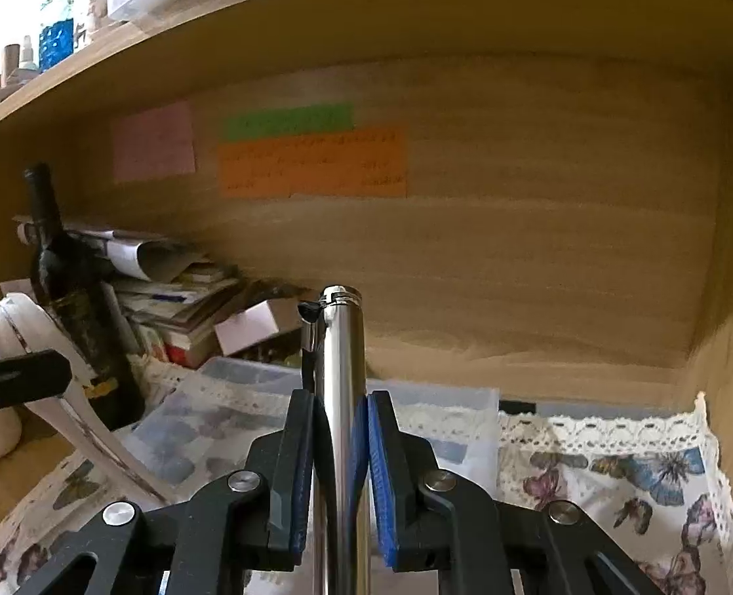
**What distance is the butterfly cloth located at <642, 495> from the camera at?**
9.8 in

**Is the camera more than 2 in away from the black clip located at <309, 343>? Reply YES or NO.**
YES

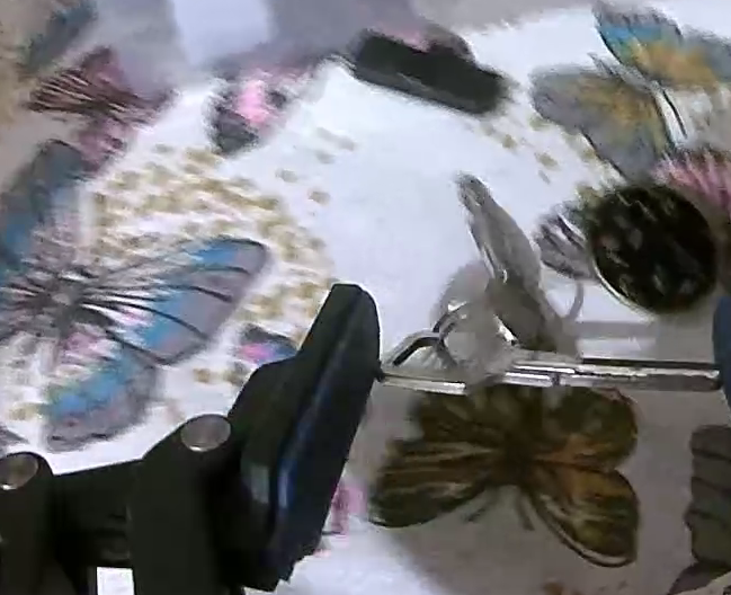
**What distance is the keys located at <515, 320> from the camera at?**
6.0 in

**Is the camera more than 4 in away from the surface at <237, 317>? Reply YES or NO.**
YES

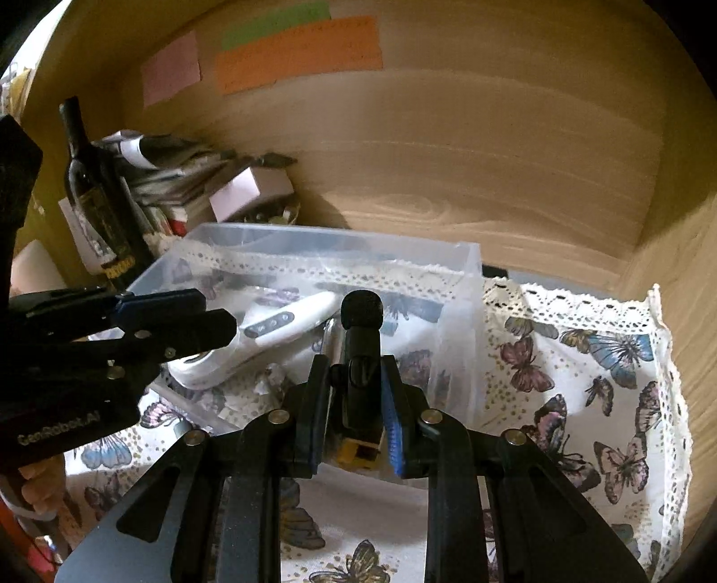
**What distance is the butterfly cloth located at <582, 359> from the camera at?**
6.7 in

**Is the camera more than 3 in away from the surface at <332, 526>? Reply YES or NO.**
YES

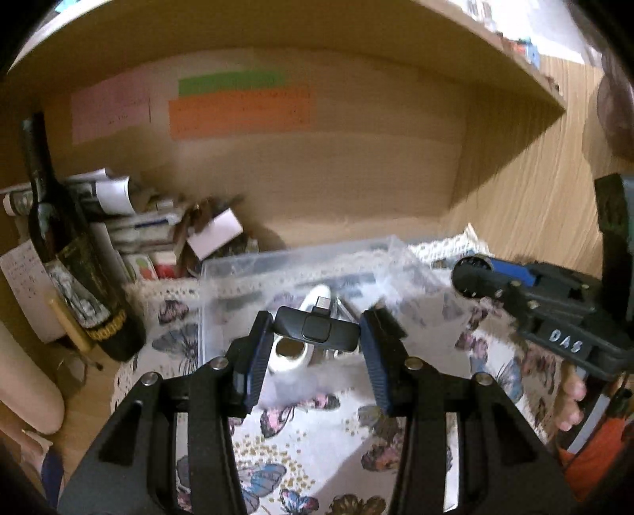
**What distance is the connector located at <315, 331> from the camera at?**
4.6 in

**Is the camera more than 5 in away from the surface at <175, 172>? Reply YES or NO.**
YES

